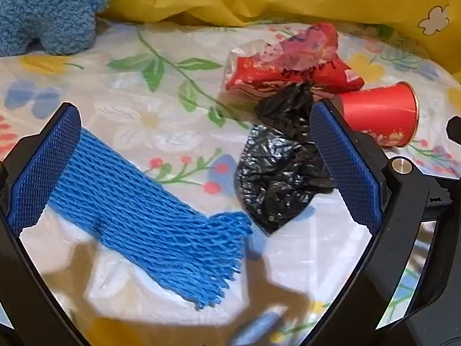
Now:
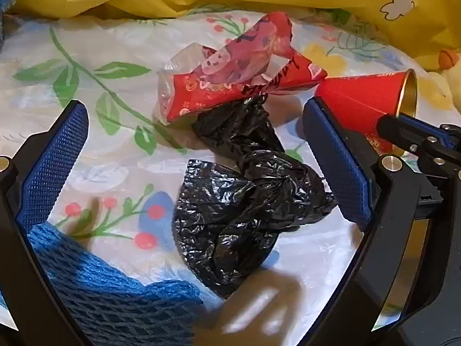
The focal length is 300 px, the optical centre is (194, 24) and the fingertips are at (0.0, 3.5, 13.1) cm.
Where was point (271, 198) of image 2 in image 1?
[312, 155]
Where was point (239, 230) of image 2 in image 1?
[286, 177]
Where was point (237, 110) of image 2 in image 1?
[290, 93]
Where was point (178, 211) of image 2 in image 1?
[241, 163]
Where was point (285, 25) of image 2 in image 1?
[333, 36]
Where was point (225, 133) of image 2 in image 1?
[280, 112]
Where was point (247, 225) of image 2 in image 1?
[292, 175]
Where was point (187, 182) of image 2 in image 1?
[250, 141]
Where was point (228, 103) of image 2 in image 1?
[284, 88]
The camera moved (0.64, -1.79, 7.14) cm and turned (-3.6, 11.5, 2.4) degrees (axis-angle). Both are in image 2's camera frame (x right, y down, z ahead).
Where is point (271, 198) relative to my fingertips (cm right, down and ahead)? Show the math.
In image 1: (312, 155)
Lens distortion: too large to triangulate
Depth ≈ 15.2 cm
Right of the camera ≈ 4.6 cm
Down from the camera ≈ 10.3 cm
From the fingertips = (right, down, depth) - fingertips = (4.6, 10.3, 15.2) - (0.0, 3.5, 13.1) = (4.6, 6.8, 2.1) cm
Between the fingers? no
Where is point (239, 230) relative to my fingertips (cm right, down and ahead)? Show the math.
In image 1: (286, 177)
Lens distortion: too large to triangulate
Depth ≈ 14.0 cm
Right of the camera ≈ 2.5 cm
Down from the camera ≈ 11.8 cm
From the fingertips = (right, down, depth) - fingertips = (2.5, 11.8, 14.0) - (0.0, 3.5, 13.1) = (2.5, 8.3, 0.9) cm
Between the fingers? no
